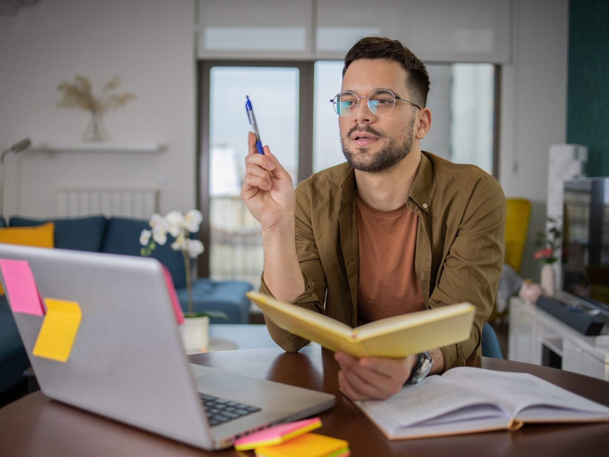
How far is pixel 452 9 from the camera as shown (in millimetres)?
4480

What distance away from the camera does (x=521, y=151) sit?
4591 mm

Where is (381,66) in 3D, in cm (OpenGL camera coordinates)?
(19, 40, -140)

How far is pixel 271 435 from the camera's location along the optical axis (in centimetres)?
60

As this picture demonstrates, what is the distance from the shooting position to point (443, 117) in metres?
4.68

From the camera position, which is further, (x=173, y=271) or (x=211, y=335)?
(x=173, y=271)

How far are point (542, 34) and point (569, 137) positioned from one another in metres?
0.86

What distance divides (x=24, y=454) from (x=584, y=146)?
13.3 feet

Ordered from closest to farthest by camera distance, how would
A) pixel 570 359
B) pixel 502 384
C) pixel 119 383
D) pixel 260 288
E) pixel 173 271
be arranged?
pixel 119 383, pixel 502 384, pixel 260 288, pixel 570 359, pixel 173 271

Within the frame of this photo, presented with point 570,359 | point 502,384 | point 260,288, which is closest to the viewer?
point 502,384

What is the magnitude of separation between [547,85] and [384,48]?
3.70 m

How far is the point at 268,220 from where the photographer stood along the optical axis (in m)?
1.13

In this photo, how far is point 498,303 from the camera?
4.03 meters

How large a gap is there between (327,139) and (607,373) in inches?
120

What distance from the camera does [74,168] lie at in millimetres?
4643

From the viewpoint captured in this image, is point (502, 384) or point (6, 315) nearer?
point (502, 384)

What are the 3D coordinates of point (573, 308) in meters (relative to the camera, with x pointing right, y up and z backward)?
(1.27, -0.38, -2.67)

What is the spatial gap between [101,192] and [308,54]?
199cm

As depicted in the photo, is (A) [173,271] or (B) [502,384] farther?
(A) [173,271]

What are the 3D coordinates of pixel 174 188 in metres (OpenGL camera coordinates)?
(-1.04, 0.32, -4.59)

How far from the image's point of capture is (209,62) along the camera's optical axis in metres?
4.66

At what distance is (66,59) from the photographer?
4593 mm

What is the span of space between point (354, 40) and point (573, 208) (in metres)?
2.28
